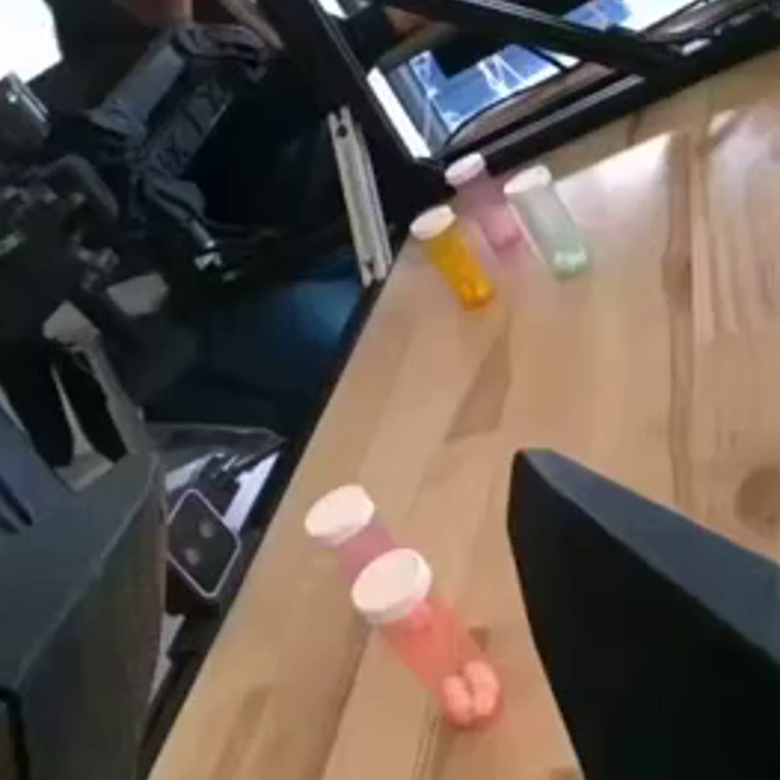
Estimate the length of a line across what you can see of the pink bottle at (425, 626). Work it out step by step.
True span ≈ 6.4 cm
Endpoints: (374, 564), (497, 713)
Span in pixels = √((497 − 374)² + (713 − 564)²) = 193 px
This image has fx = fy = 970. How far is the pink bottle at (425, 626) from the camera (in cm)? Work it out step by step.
Distance = focal length × true span / span in pixels = 970 × 6.4 / 193 = 32.2 cm
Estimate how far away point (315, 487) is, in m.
0.52
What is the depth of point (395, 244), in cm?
78.9
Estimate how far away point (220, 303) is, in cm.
95.5
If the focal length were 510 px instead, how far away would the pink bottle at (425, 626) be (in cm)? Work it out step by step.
Distance = focal length × true span / span in pixels = 510 × 6.4 / 193 = 16.9 cm
